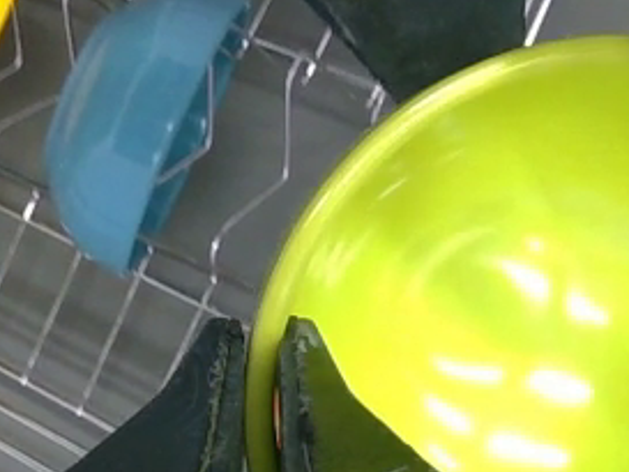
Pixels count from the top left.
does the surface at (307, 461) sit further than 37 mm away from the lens yes
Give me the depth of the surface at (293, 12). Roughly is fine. Estimated at 404 mm.
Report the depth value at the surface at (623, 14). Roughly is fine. The camera is 377 mm from the surface at (623, 14).
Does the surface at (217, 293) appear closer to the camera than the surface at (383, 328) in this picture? no
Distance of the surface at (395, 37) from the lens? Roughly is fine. Around 192 mm.
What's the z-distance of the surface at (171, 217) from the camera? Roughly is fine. Estimated at 399 mm.
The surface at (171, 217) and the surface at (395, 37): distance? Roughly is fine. It comes to 225 mm.
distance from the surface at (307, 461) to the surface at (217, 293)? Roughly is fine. Estimated: 305 mm.
